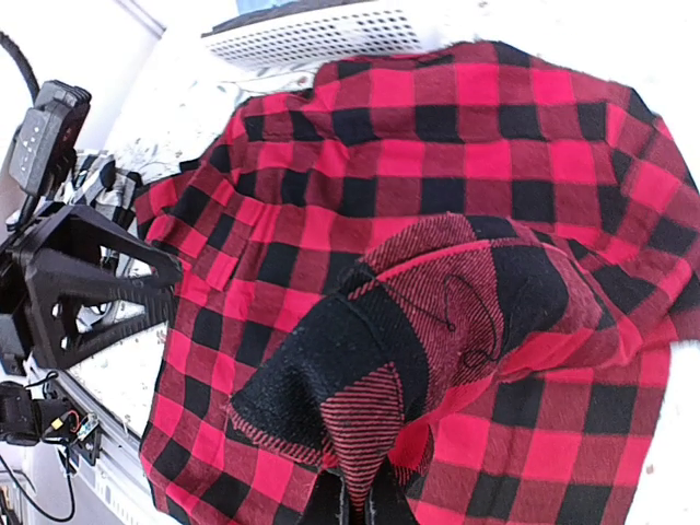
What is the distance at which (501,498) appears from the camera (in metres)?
0.23

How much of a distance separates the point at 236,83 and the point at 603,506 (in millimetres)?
619

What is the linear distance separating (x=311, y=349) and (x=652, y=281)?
0.26 meters

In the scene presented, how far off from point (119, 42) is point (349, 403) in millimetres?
868

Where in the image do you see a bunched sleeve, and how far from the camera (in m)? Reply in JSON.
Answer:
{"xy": [438, 317], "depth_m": 0.083}

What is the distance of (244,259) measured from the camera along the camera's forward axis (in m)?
0.36

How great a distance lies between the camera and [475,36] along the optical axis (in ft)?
1.12

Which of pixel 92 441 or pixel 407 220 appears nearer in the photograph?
pixel 407 220

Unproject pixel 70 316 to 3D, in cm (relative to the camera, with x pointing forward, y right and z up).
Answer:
(15.3, -14.5, -2.9)

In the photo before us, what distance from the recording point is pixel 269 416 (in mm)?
70

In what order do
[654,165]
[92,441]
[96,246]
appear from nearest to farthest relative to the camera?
[96,246], [654,165], [92,441]

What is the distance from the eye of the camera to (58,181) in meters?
0.15

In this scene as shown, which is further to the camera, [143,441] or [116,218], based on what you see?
[116,218]

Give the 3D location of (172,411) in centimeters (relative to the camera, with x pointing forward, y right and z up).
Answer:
(35.9, -20.0, -16.8)

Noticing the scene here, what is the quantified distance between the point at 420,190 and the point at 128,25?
754 millimetres

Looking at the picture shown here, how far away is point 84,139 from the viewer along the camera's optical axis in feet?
1.91

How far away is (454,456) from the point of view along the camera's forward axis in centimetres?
25.2

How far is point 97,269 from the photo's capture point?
0.15 m
